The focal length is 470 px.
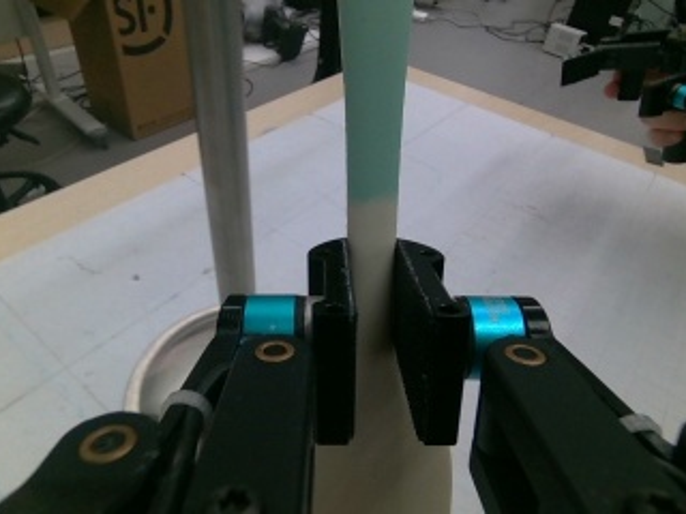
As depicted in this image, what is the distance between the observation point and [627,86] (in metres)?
0.442

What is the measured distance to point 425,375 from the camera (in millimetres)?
79

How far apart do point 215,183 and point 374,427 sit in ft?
0.415

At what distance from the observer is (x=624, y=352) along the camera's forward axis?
1.196 ft

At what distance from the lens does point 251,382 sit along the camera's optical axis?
0.061 metres

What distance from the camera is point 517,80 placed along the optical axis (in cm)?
252.2

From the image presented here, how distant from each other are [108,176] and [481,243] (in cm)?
38.5

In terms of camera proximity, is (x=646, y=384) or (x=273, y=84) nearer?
(x=646, y=384)

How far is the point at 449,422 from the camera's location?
78 millimetres

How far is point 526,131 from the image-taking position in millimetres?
637

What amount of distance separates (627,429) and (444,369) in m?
0.028

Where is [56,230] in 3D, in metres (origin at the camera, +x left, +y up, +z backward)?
(0.258, 0.024, -0.407)

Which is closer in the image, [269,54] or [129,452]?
[129,452]

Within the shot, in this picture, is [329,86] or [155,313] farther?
[329,86]

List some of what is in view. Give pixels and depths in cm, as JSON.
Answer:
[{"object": "spatula", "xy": [371, 170], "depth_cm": 9.3}]

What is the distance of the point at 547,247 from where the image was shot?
1.485 feet

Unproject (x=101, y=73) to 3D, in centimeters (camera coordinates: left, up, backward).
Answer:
(86.1, 65.4, -161.9)

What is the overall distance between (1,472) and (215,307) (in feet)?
0.510
